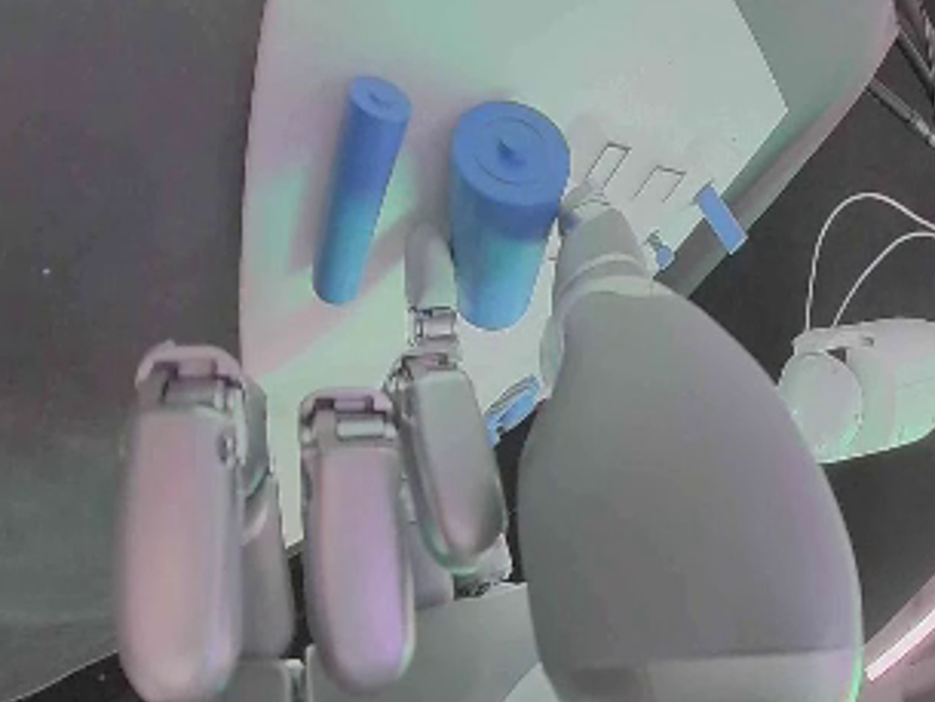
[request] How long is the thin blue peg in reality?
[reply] about 4.8 centimeters
